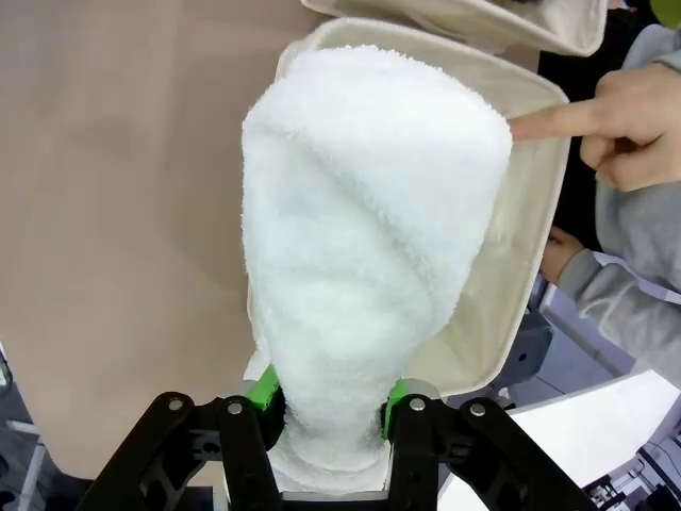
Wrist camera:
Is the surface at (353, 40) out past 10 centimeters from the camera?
yes

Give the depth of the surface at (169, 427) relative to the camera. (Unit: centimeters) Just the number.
9.0

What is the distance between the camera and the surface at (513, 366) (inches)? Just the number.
52.9

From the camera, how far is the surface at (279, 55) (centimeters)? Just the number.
29.5

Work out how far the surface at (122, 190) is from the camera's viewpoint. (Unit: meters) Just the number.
0.303

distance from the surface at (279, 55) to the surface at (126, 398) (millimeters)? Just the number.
402

